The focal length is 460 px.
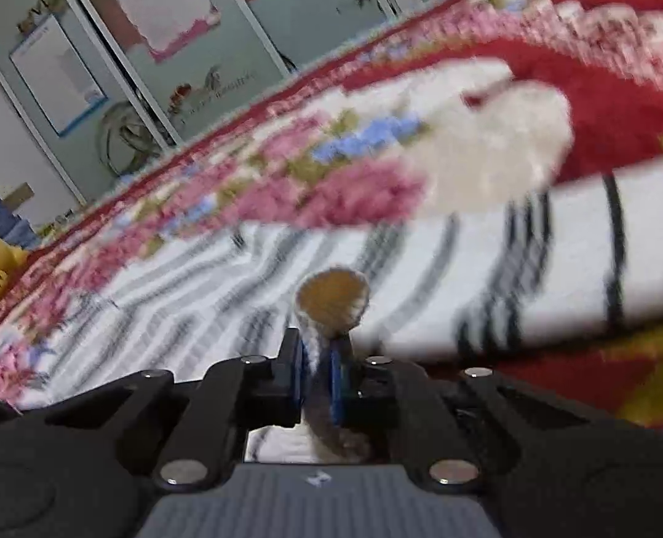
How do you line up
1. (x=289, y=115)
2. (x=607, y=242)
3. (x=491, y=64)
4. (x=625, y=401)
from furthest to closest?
(x=289, y=115), (x=491, y=64), (x=607, y=242), (x=625, y=401)

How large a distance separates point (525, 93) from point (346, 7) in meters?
1.948

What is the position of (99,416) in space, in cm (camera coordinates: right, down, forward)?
(-4.0, 2.7, 7.0)

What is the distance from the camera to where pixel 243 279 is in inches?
12.66

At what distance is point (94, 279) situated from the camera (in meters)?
0.639

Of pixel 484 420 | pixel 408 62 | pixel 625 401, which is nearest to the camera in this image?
pixel 484 420

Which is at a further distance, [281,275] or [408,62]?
[408,62]

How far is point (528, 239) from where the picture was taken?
18.6 centimetres

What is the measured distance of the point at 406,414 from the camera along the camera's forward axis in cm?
7.6

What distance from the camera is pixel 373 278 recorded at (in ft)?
0.772

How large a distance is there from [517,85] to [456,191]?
6.19 inches

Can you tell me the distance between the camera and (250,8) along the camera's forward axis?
1.931m

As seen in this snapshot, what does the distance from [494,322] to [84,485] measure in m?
0.147

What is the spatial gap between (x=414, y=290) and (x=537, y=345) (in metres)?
0.067

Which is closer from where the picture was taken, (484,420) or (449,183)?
(484,420)

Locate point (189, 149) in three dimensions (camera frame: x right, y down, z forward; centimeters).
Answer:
(-38.2, -31.8, 116.3)

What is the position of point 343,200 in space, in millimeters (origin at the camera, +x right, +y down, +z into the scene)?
(10, -55, 369)

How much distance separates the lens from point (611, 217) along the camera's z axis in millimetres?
163

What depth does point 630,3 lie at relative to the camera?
35.6cm

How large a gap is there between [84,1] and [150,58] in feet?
1.697

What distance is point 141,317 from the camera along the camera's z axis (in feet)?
1.241

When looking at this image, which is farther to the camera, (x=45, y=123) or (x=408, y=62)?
(x=45, y=123)

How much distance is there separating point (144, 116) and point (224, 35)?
629 mm
